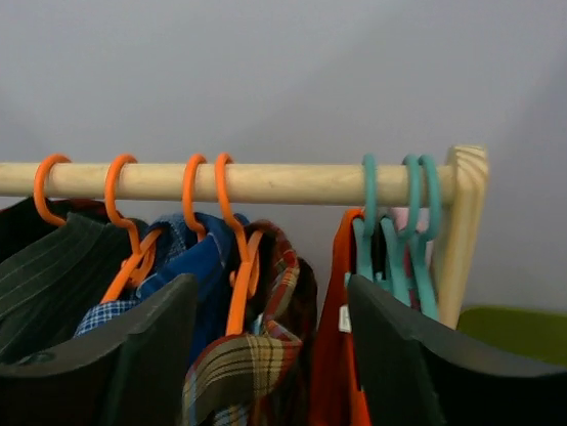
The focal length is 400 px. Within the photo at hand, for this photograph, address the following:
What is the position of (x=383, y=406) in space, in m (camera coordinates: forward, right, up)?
(0.104, 0.026, -0.051)

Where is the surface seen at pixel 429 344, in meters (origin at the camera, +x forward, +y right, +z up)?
(0.081, 0.030, -0.027)

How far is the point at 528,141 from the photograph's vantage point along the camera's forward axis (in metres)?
0.553

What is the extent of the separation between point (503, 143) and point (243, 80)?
0.366 metres

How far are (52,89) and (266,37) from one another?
0.319m

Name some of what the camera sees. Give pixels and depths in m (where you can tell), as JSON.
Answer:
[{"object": "green container", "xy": [538, 333], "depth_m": 0.695}, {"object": "orange shirt", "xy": [338, 389]}, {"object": "brown plaid collar", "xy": [251, 369], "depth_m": 0.247}]

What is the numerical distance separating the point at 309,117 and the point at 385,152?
0.119 meters

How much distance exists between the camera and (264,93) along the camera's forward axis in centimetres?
55.1

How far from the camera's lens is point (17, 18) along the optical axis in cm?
53.4

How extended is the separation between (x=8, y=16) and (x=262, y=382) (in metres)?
0.585

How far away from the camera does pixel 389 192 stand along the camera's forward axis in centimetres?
25.4

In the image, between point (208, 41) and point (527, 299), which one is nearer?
point (208, 41)

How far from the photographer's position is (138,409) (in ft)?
0.288

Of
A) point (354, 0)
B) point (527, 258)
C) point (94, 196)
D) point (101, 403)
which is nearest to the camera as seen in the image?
point (101, 403)

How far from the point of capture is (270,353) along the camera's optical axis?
10.20 inches

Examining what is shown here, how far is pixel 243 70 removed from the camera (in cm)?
53.9

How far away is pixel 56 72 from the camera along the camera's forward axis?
0.562m

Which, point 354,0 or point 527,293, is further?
point 527,293
